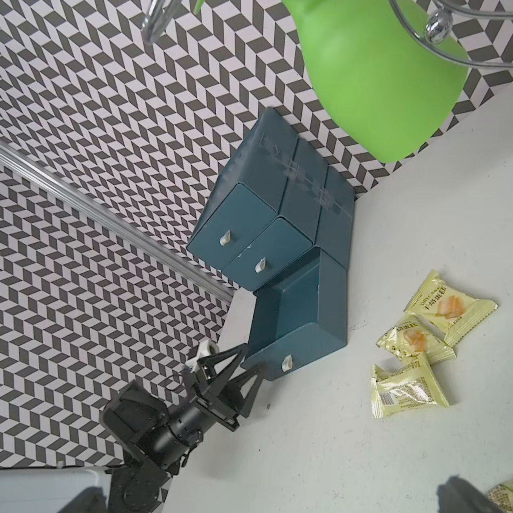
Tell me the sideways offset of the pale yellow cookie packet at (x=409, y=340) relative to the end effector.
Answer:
6.4 in to the right to line up with the pale yellow cookie packet at (x=409, y=340).
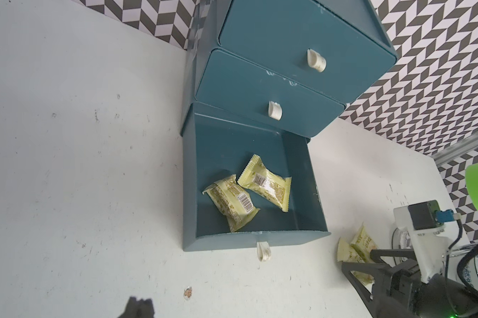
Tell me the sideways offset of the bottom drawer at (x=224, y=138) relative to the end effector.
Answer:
1.6 in to the left to line up with the bottom drawer at (x=224, y=138).
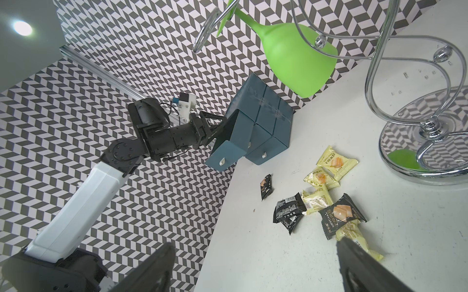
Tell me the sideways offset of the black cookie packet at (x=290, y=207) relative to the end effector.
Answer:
3.9 in to the right to line up with the black cookie packet at (x=290, y=207).
